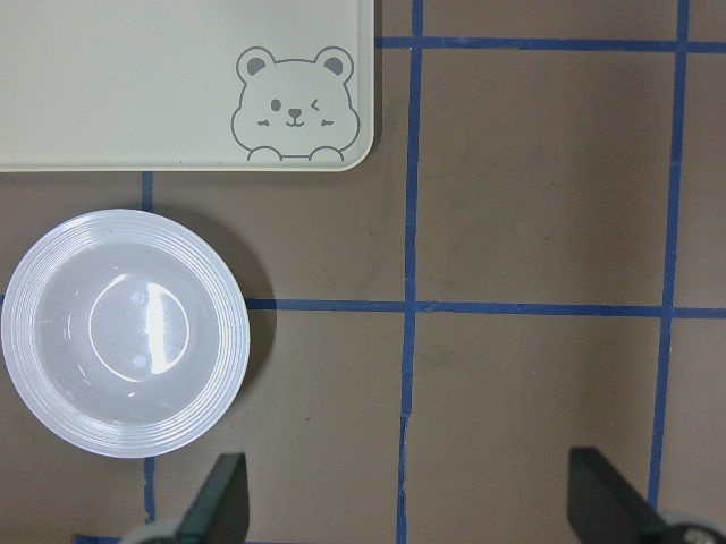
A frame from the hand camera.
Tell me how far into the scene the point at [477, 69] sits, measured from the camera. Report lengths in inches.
Maybe 18.6 inches.
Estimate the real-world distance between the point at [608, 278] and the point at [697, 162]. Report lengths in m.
The distance is about 0.130 meters.
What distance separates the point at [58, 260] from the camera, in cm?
I'd estimate 46.5 centimeters.
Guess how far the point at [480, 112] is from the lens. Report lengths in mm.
Somewhere near 476 millimeters.
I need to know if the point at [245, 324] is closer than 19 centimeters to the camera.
no
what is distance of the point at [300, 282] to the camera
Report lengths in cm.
The point at [300, 282] sits about 49.3 centimeters away.
